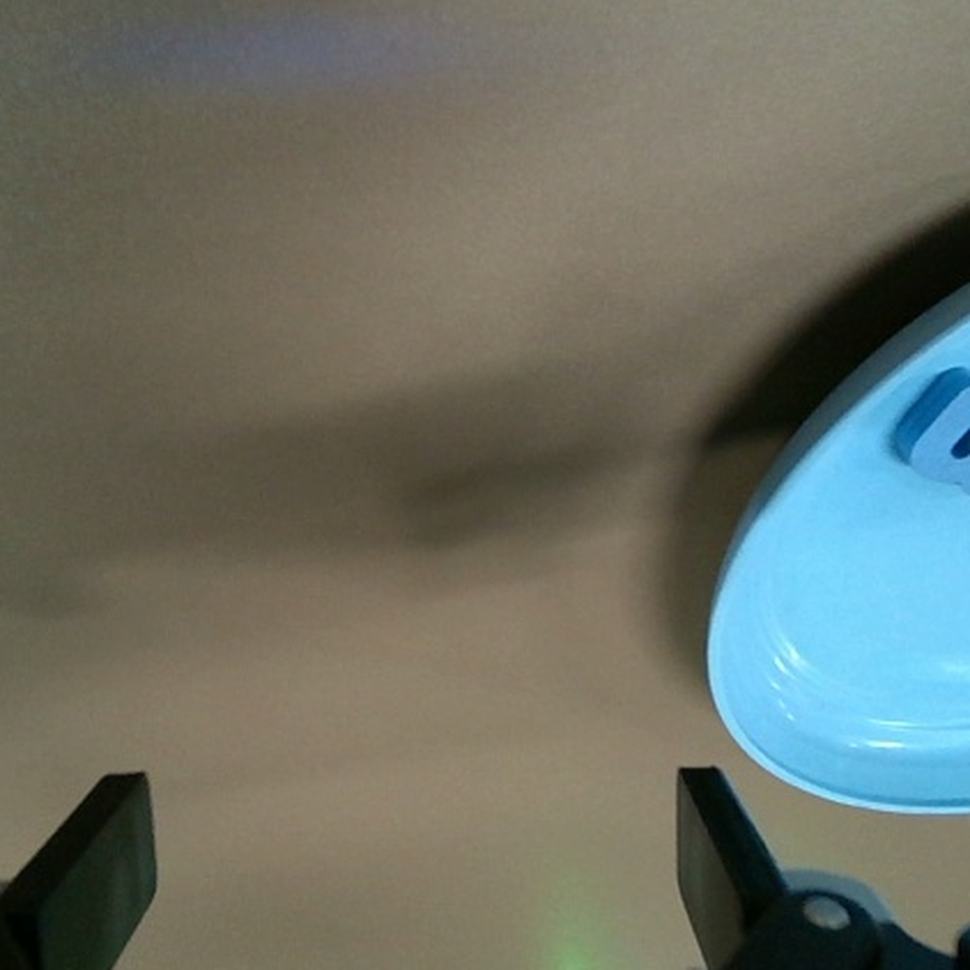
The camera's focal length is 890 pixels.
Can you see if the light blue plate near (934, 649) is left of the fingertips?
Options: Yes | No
No
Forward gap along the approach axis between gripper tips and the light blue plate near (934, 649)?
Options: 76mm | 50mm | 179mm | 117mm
76mm
